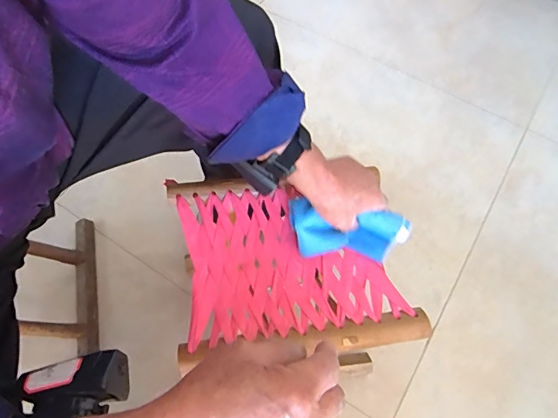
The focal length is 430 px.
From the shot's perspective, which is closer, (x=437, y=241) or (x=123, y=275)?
(x=123, y=275)

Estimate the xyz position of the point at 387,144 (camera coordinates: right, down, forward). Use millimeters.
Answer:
(266, -159, 1077)

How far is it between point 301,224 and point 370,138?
596mm

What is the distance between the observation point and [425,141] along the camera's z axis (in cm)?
105.3

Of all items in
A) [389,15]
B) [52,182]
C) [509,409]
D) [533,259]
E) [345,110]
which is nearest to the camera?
[52,182]

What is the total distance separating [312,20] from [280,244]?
105.2 cm

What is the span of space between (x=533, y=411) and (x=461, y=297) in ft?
0.721

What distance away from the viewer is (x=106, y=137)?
1.660 ft

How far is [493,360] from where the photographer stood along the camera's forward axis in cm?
82.1

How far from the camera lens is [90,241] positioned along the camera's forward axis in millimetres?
859

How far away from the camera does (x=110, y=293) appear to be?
858 mm

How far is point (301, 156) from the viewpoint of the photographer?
482 mm

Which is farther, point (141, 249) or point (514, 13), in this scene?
point (514, 13)

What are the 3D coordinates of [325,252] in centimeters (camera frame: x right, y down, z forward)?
(6.4, 6.0, 59.8)

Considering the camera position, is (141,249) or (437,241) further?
(437,241)

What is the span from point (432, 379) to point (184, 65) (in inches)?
27.85

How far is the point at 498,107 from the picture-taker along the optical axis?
1.120m

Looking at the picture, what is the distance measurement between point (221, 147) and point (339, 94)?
78.3 centimetres

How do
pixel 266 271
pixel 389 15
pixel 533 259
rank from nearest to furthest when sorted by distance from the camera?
1. pixel 266 271
2. pixel 533 259
3. pixel 389 15

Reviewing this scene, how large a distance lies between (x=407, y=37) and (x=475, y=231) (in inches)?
24.73

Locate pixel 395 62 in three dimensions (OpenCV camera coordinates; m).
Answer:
(0.325, -0.413, 1.234)

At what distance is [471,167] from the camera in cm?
102.3

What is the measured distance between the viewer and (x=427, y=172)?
1.028 metres
